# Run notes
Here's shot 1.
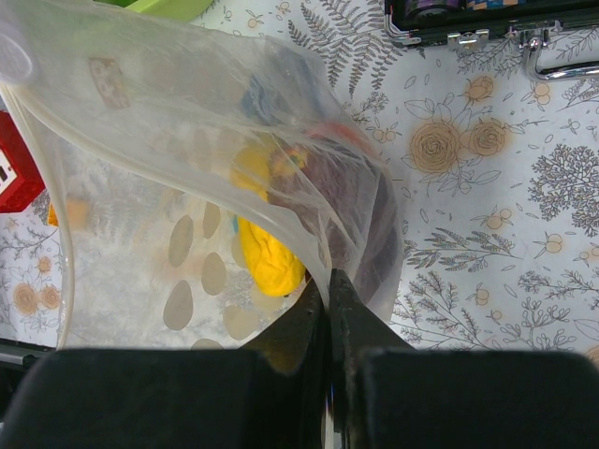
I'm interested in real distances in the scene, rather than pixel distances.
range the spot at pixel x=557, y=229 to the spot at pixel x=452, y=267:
8.4 centimeters.
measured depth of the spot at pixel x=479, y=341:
32.4 centimeters.
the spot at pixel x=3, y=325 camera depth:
53.1 centimeters.
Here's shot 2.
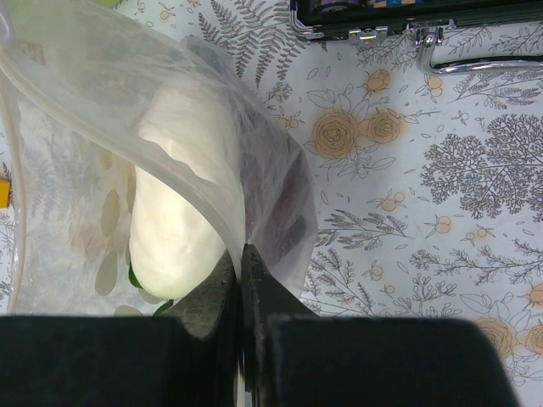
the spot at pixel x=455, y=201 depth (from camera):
31.8 centimeters.
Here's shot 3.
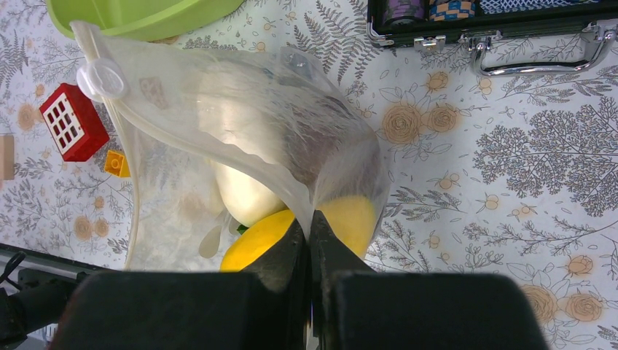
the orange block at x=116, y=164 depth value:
44.1 centimeters.
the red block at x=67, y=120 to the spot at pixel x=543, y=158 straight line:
59.5 centimeters.
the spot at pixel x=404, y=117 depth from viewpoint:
33.6 centimeters.
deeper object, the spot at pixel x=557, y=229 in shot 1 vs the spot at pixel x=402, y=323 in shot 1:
The spot at pixel x=402, y=323 in shot 1.
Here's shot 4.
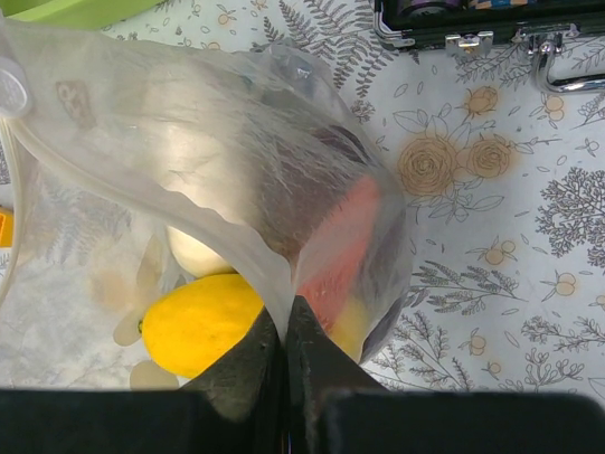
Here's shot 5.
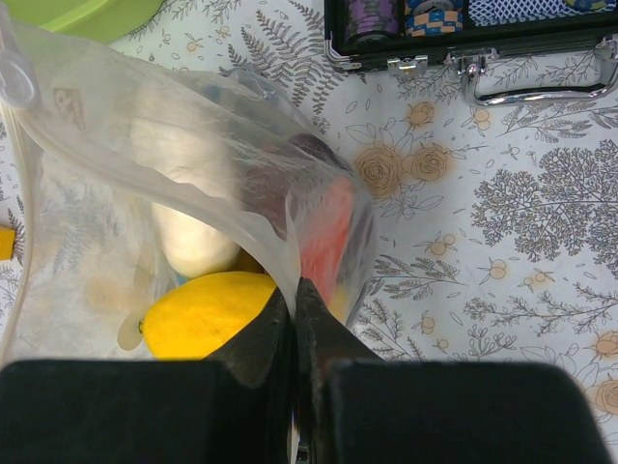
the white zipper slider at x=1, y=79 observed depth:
11.4 centimeters.
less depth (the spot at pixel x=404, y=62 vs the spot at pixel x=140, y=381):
The spot at pixel x=140, y=381.
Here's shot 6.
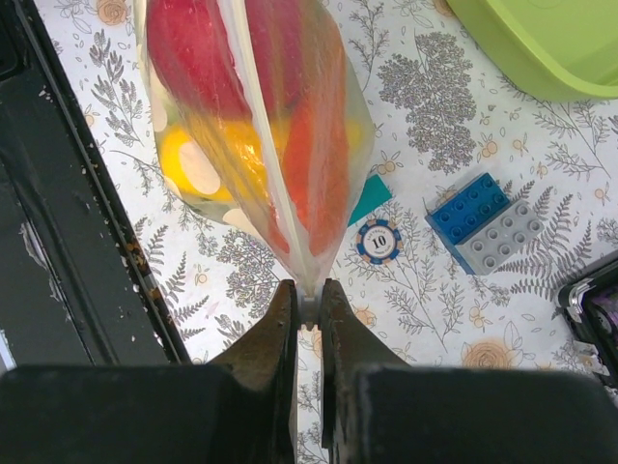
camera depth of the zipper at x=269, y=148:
14.4 centimeters.
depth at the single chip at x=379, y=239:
36.8 centimeters.
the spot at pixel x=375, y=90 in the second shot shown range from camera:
32.0 centimeters.
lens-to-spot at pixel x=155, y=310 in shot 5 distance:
21.9 centimeters.
